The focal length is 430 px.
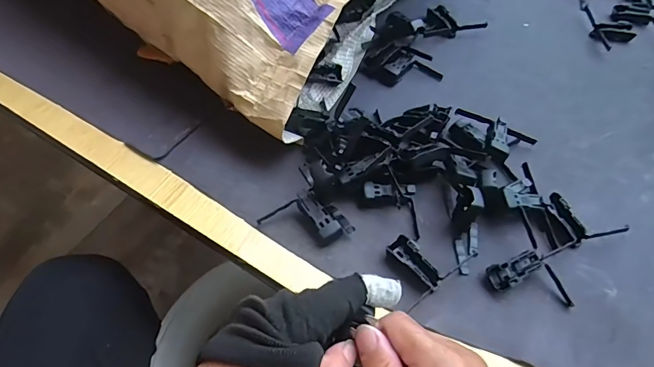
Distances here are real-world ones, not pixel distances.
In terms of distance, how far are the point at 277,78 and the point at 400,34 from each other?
199 mm

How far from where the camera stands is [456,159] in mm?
380

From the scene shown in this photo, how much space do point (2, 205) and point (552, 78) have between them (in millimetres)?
819

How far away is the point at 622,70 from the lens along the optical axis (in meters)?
0.494

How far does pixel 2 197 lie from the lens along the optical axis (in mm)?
677

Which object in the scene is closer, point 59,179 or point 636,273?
point 636,273

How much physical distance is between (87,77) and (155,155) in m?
0.150

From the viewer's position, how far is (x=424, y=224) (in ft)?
1.210

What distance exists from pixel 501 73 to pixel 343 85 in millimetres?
183

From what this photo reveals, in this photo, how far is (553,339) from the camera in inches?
12.36

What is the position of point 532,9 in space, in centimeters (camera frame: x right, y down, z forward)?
(26.8, -22.8, 55.7)

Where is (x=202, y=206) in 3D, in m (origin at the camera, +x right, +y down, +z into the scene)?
(-0.108, 0.020, 0.368)

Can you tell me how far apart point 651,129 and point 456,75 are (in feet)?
0.660

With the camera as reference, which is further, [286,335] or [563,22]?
[563,22]

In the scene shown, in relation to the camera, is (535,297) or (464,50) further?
(464,50)

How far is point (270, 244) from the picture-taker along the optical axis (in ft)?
1.153

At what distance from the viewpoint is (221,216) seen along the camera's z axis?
0.365 m

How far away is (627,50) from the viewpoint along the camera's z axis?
20.16 inches

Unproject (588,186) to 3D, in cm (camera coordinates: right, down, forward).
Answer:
(24.4, 0.3, 39.8)

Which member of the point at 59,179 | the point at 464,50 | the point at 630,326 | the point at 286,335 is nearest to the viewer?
the point at 286,335

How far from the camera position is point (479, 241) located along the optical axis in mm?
358

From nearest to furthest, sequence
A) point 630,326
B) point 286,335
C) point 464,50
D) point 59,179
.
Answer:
point 286,335, point 630,326, point 464,50, point 59,179

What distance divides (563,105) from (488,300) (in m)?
0.250
